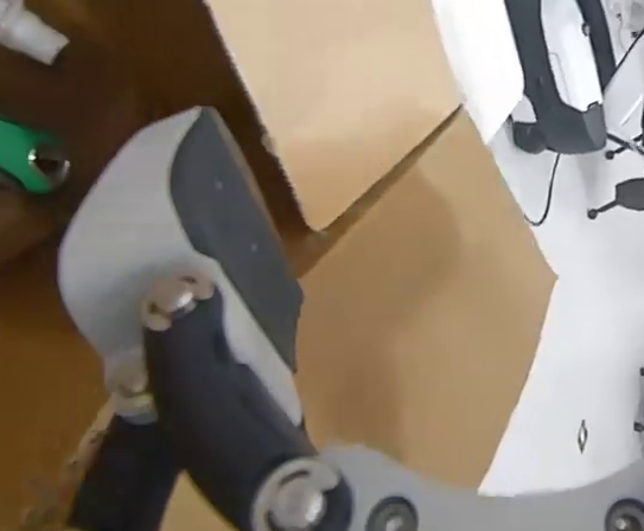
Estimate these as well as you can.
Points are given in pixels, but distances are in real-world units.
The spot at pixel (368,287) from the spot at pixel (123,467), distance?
Approximately 14.6 centimetres
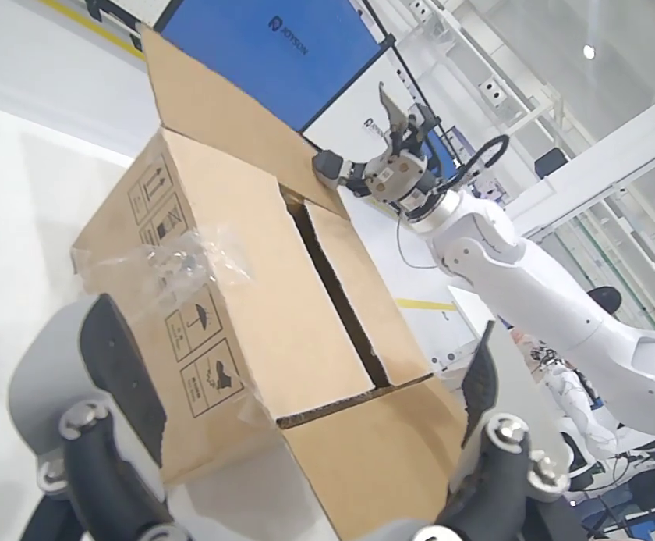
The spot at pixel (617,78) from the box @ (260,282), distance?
Approximately 667.8 centimetres
